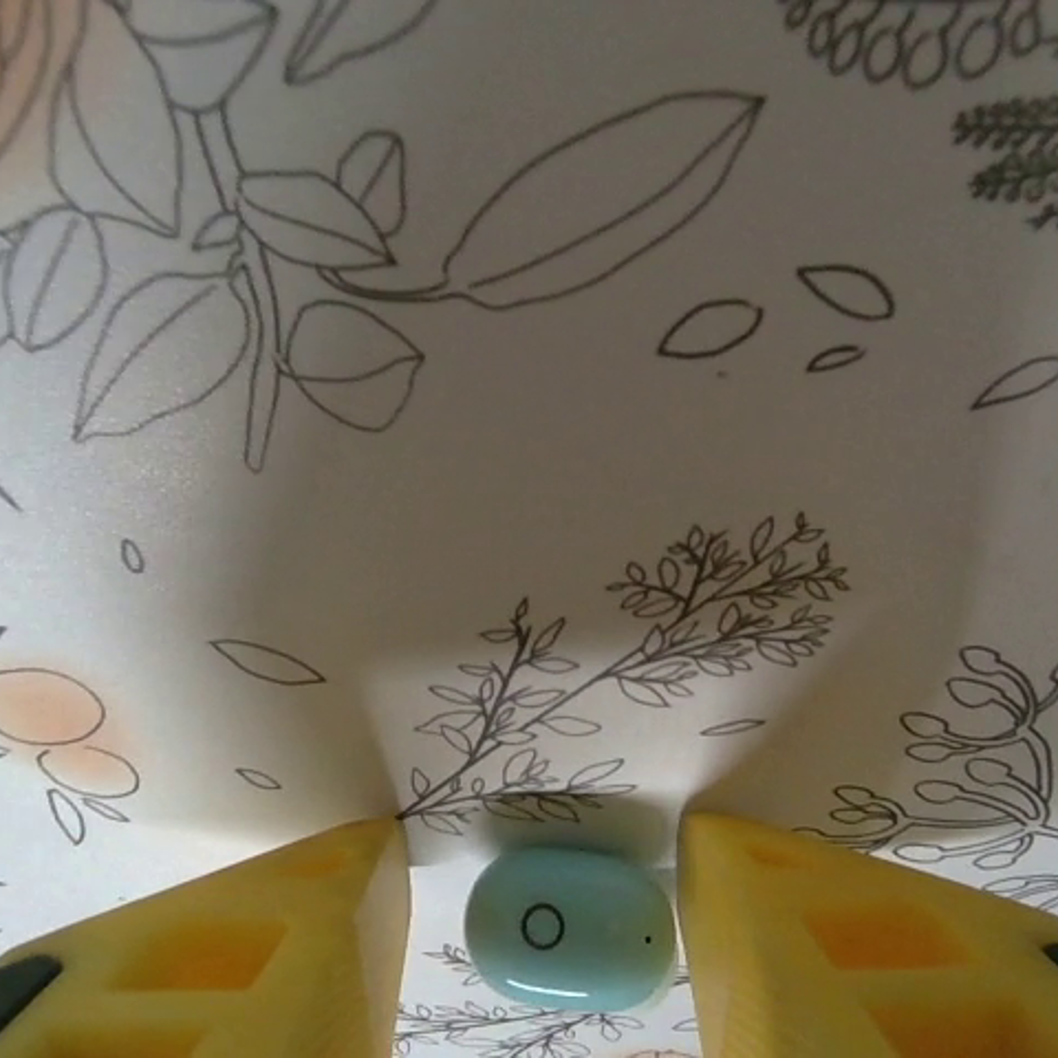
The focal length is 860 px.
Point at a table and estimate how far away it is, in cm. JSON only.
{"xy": [549, 331], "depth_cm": 5.6}
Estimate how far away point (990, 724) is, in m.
0.079
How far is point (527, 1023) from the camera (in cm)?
12.2
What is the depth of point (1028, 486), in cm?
6.2
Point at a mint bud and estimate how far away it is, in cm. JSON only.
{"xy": [569, 933], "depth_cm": 8.9}
